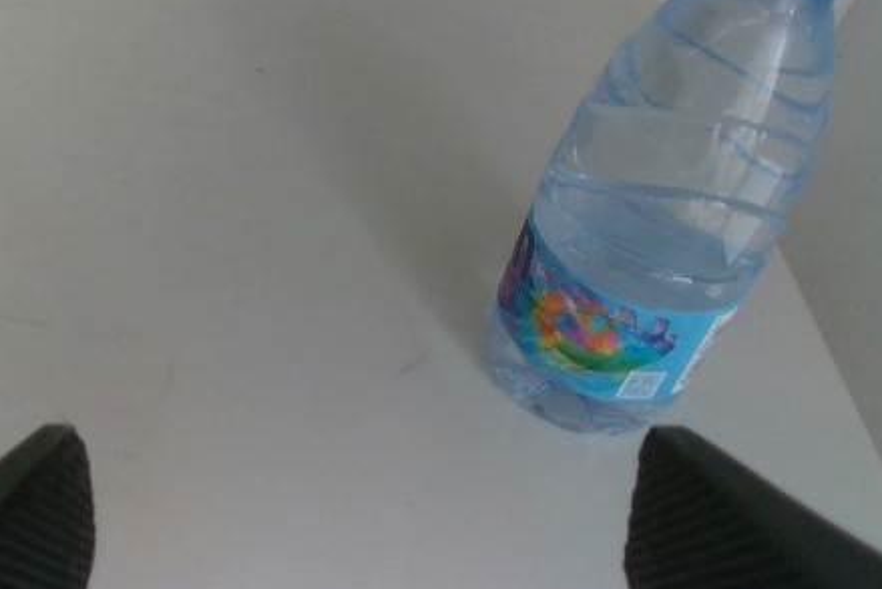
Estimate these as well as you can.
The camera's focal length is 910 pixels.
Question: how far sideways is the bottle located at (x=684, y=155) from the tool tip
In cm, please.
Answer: Right: 8.4 centimeters.

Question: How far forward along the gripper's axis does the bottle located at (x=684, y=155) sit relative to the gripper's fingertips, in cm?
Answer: 12.1 centimeters.

